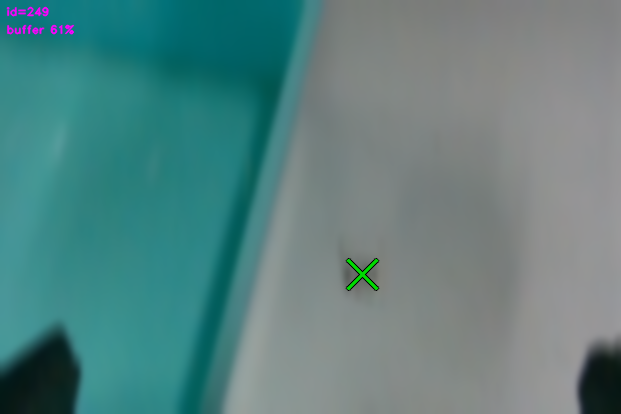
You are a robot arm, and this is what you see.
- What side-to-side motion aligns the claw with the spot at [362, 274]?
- For the spot at [362, 274]: 0.022 m right.
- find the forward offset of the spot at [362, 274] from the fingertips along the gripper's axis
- 0.105 m ahead.
